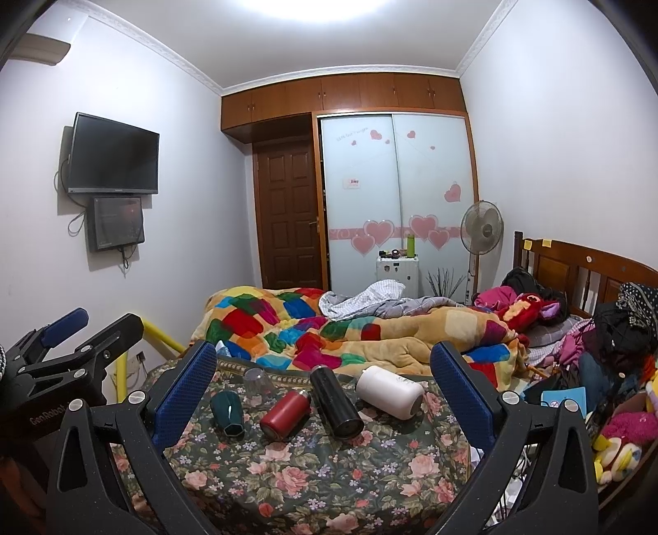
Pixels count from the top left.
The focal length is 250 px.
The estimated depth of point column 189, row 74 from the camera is 154.4 cm.
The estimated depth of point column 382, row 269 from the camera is 204.1 cm.
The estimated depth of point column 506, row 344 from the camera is 74.1 cm.
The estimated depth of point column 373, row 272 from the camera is 239.1 cm.
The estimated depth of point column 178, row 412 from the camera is 7.5 cm.
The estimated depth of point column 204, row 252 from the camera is 213.2 cm.
